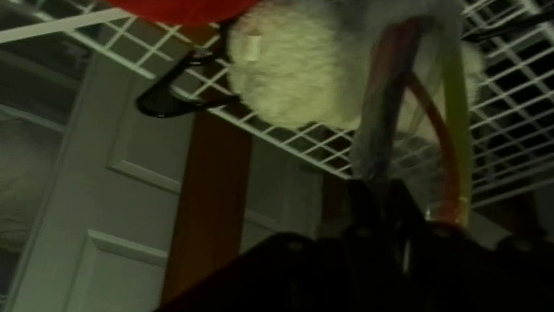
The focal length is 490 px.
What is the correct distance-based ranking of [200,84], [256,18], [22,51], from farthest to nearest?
[22,51]
[200,84]
[256,18]

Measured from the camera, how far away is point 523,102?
1.390 ft

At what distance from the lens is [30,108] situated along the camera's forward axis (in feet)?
5.244

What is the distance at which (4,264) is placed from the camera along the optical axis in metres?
1.711

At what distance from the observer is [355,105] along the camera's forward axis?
1.015ft

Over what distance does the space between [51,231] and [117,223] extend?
180 mm

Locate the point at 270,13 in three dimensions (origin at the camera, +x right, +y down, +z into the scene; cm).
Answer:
(-0.4, -8.6, 29.4)

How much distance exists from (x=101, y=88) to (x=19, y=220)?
0.516m

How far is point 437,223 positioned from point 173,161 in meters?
1.477

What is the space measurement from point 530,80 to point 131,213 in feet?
4.022

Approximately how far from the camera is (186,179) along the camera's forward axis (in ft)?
5.056

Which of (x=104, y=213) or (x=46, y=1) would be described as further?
(x=104, y=213)

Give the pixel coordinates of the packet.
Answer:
(388, 86)

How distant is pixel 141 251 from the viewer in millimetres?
1400

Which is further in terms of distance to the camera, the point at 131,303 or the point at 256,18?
the point at 131,303

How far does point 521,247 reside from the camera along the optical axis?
117 millimetres

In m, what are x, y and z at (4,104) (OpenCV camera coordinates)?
(-0.872, -0.166, 1.572)

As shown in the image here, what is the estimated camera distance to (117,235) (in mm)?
1367
